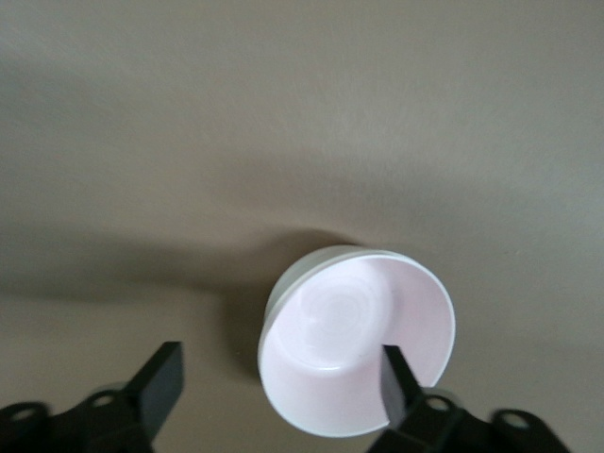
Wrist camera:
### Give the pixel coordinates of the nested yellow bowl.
Not in the image.

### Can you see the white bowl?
Yes.

